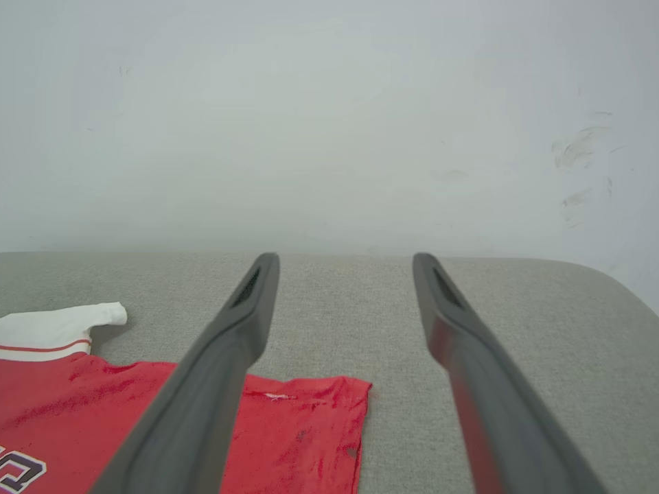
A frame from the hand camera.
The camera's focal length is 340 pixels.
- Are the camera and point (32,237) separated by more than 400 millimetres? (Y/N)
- Y
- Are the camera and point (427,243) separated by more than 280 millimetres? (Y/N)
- Y
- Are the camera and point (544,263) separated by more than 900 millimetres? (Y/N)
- N
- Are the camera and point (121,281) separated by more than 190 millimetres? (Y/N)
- Y
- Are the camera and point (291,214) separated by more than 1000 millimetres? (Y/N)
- N
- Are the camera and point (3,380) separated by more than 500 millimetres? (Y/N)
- N
